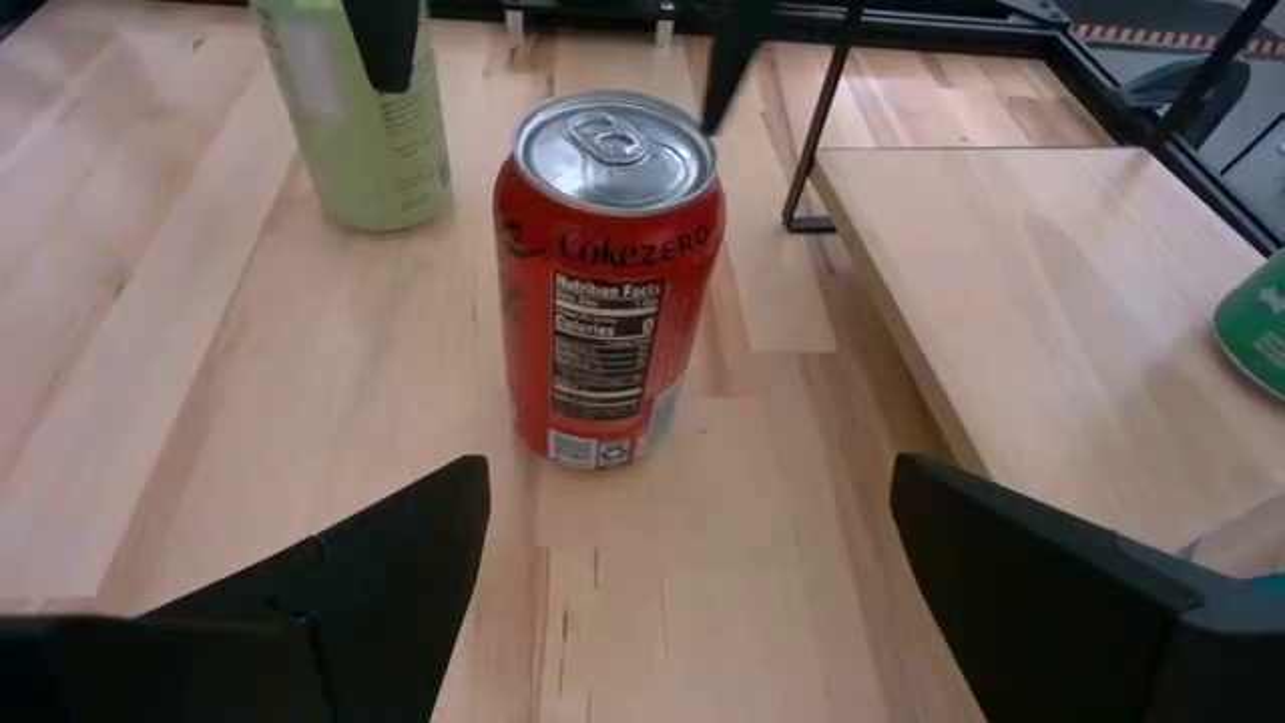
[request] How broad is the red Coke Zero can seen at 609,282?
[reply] 5.9cm
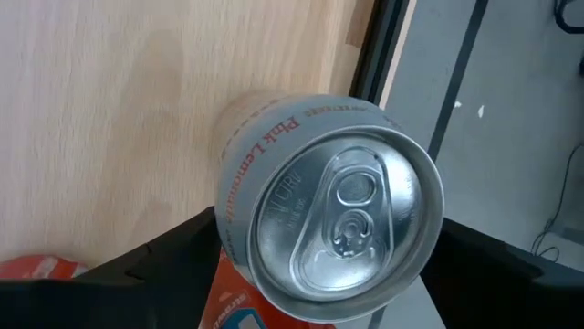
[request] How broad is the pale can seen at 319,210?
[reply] 6.8cm
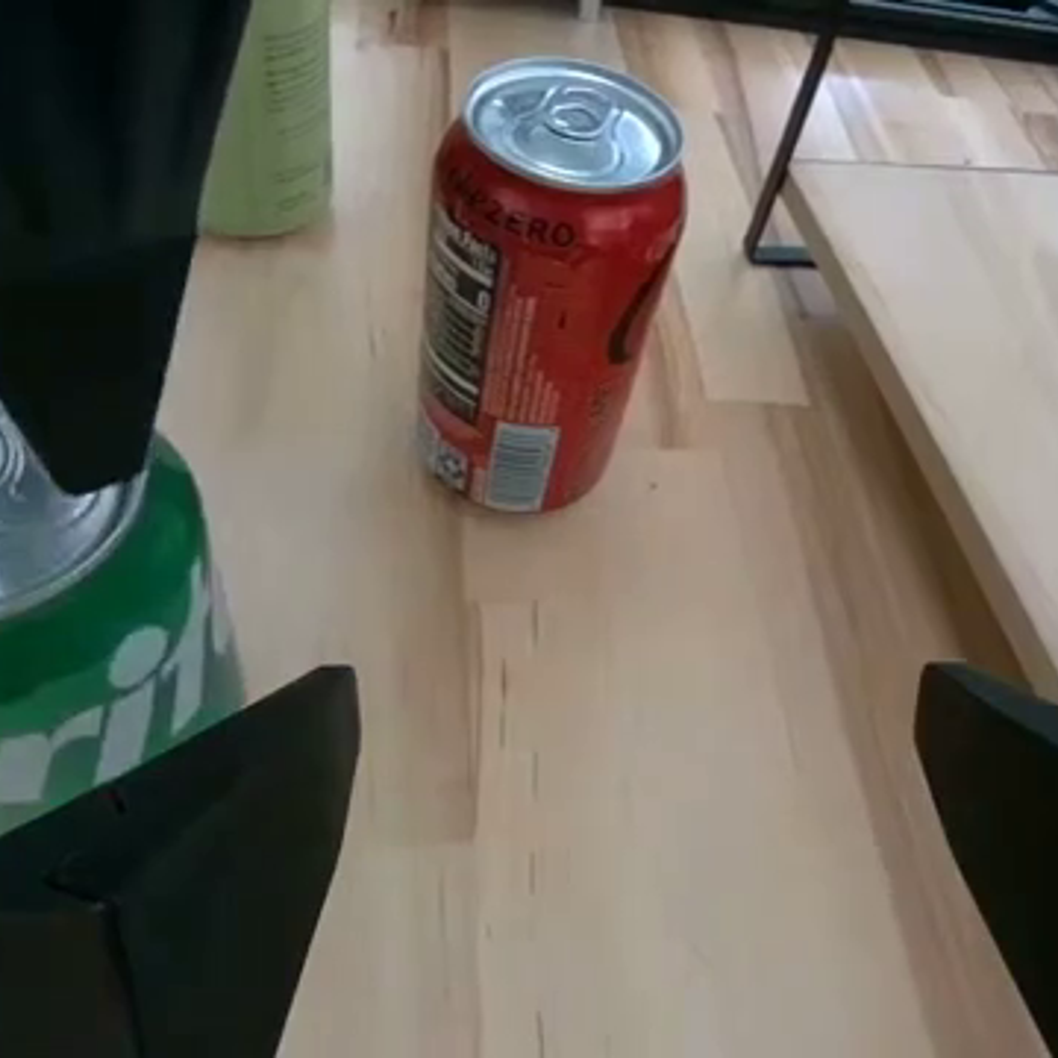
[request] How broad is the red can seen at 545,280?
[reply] 6.0cm
